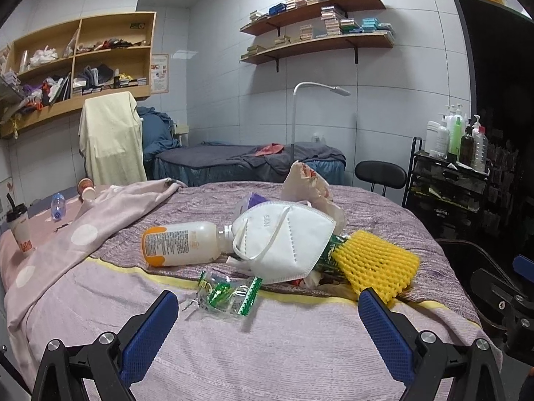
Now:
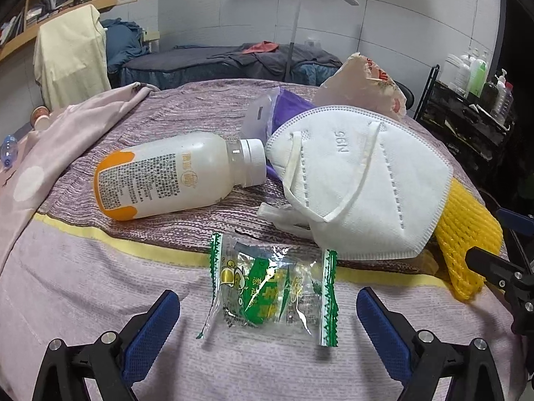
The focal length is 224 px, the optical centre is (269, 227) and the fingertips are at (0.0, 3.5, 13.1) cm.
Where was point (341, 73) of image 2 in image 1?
[289, 177]
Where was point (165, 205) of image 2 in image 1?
[181, 258]
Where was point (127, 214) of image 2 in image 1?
[159, 261]
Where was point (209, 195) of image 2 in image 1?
[205, 255]
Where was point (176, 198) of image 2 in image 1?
[187, 254]
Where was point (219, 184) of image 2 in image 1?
[211, 249]
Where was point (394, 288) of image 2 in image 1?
[308, 304]
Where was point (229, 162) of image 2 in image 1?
[216, 238]
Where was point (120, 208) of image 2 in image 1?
[156, 256]
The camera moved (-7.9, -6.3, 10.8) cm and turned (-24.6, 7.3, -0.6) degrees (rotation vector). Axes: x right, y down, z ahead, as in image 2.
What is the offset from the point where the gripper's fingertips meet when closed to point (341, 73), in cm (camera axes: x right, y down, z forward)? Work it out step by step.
Same point in image 1: (289, 177)
Lens distortion: too large to triangulate
Depth by eye ≈ 17.2 cm
Right of the camera ≈ 7.0 cm
Down from the camera ≈ -15.1 cm
Offset = (right, down, depth) - fingertips = (7.0, -15.1, 17.2) - (0.0, 3.5, 13.1) = (7.0, -18.6, 4.1) cm
Would closing now pinch that exact spot? no
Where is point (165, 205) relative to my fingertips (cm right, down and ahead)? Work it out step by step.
Same point in image 1: (181, 258)
Lens distortion: too large to triangulate
Depth by eye ≈ 15.5 cm
Right of the camera ≈ -7.8 cm
Down from the camera ≈ -1.7 cm
Offset = (right, down, depth) - fingertips = (-7.8, -1.7, 15.5) - (0.0, 3.5, 13.1) = (-7.8, -5.2, 2.4) cm
Would closing now pinch that exact spot? no
